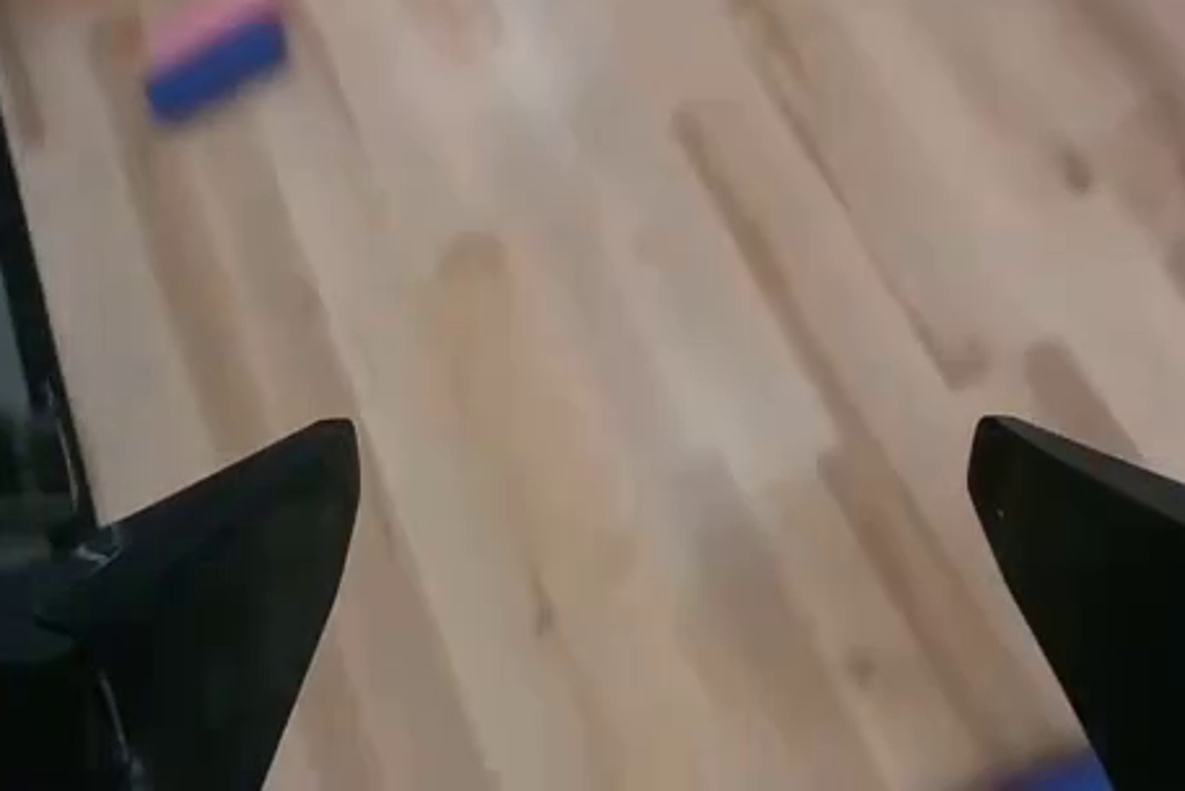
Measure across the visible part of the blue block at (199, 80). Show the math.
Physical span: about 7.8 cm
Edges: (151, 109), (283, 32)
Span in the image = sqrt((283 - 151)^2 + (109 - 32)^2) = 153 px
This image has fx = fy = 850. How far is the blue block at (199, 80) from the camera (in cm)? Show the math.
Distance = focal length * physical span / span in the image = 850 * 7.8 / 153 = 43.3 cm
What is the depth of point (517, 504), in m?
0.344
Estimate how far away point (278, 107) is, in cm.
42.0
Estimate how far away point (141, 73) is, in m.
0.448
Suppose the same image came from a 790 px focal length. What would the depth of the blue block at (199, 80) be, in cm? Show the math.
Distance = focal length * physical span / span in the image = 790 * 7.8 / 153 = 40.3 cm
